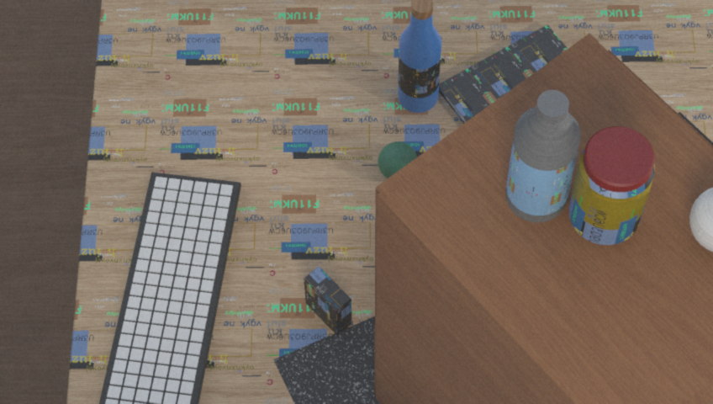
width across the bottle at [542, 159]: 0.06 m
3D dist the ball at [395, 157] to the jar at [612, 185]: 0.77 m
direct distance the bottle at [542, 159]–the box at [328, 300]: 0.66 m
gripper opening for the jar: 0.07 m
